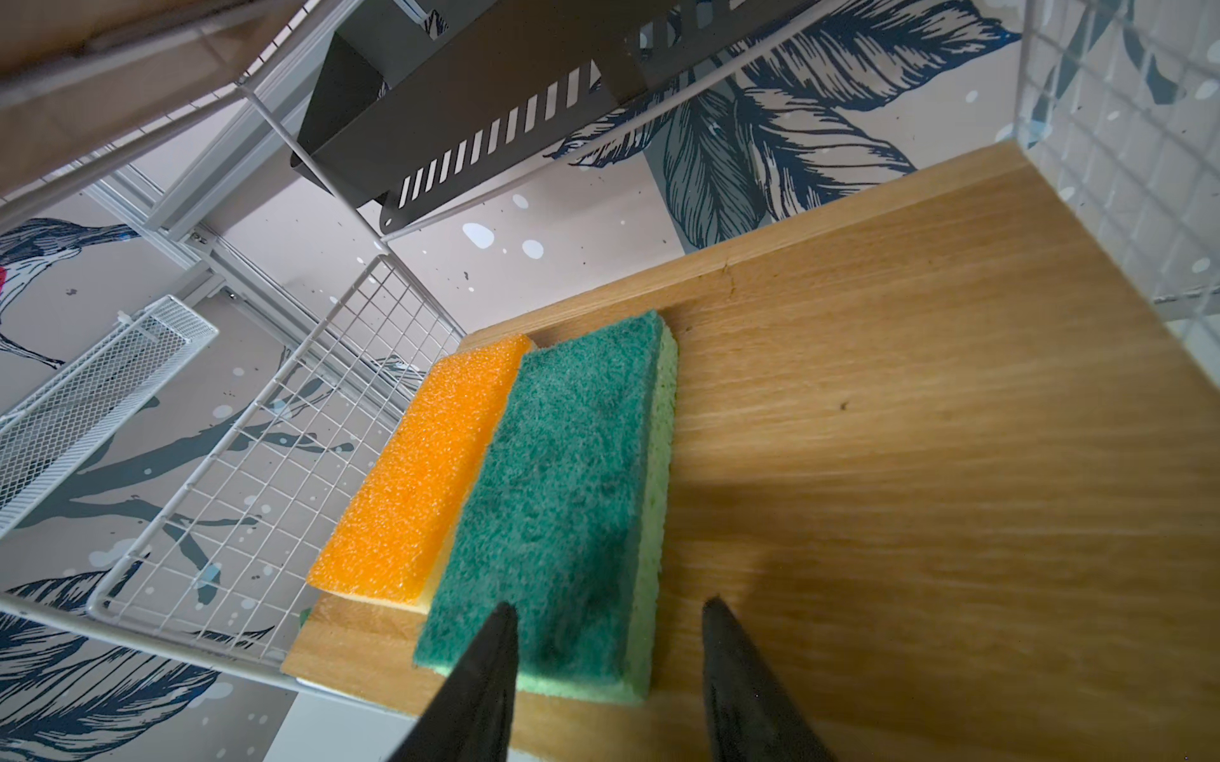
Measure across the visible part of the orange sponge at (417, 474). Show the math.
Real size ≈ 11.2 cm
Endpoints: (364, 600), (470, 350)
Size in the image = √((470 − 364)² + (600 − 350)²) = 272 px
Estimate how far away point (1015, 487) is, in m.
0.09
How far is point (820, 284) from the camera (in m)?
0.16
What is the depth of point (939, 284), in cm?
13.1
